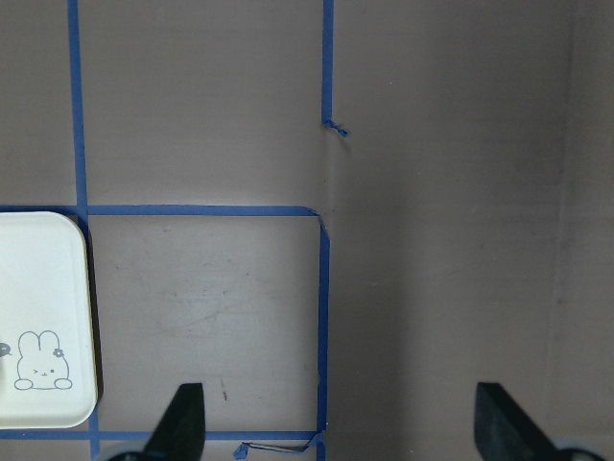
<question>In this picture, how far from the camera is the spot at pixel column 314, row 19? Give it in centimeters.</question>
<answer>42.0 cm</answer>
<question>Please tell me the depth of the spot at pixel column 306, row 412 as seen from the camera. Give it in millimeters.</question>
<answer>470 mm</answer>
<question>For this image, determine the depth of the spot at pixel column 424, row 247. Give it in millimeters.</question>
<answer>450 mm</answer>
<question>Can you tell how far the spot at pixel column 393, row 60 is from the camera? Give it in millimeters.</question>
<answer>426 mm</answer>
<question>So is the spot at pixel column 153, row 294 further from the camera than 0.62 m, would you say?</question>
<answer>no</answer>
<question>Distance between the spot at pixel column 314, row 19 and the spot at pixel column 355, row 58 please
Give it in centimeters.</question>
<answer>5.3 cm</answer>
